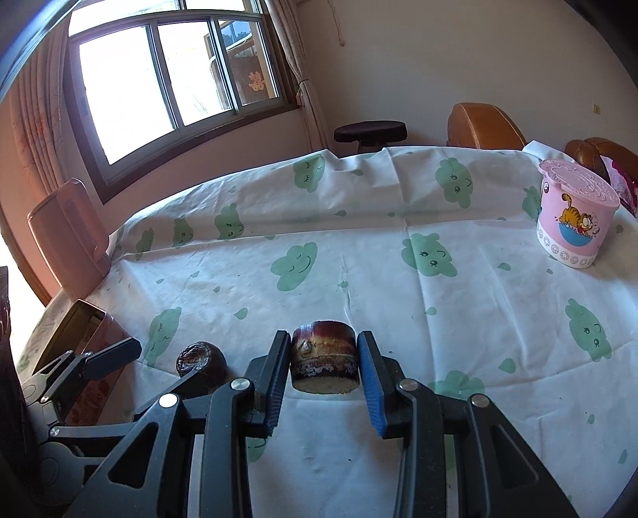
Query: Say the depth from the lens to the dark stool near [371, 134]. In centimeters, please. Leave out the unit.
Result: 159.6
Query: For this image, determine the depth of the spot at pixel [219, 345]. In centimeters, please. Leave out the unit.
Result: 17.9
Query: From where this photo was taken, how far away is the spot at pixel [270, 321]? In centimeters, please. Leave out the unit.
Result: 18.8
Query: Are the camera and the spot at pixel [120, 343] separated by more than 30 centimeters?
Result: no
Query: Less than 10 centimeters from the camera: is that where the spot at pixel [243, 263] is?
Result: no
